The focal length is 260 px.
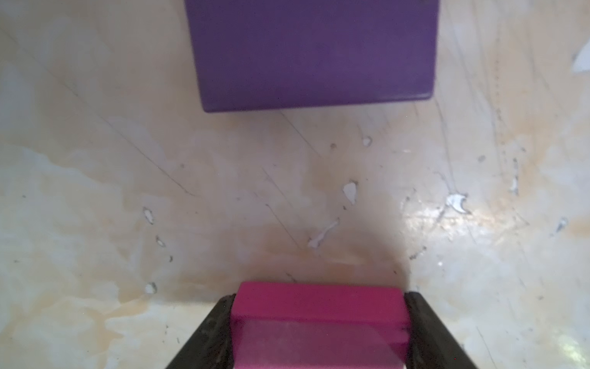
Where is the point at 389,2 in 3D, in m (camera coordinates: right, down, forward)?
(0.022, -0.039, 0.055)

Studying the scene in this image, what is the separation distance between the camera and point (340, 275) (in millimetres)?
100

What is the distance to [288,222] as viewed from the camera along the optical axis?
0.310 ft

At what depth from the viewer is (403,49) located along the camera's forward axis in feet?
0.189

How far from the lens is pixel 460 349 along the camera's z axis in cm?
6.9

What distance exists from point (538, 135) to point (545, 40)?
0.026 meters

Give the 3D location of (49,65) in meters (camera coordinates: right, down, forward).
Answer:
(-0.077, -0.036, 0.086)

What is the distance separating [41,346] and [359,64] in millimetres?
177

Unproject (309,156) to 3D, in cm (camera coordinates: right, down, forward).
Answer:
(0.5, -0.9, 8.5)

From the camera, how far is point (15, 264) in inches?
4.59

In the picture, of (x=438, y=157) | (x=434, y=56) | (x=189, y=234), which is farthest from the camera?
(x=189, y=234)

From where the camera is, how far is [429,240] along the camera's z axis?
90mm

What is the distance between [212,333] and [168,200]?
0.146ft

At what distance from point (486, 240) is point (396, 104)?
5.7 cm

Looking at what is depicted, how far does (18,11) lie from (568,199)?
182 millimetres

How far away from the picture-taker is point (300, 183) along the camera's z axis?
0.290 ft

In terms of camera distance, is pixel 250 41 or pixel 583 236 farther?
pixel 583 236

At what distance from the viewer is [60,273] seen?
116 mm

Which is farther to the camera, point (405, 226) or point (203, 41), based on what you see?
point (405, 226)

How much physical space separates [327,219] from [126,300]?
0.299 feet

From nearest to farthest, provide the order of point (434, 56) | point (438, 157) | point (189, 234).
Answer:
point (434, 56)
point (438, 157)
point (189, 234)

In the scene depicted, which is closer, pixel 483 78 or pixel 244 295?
pixel 483 78

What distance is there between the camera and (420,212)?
8.7cm
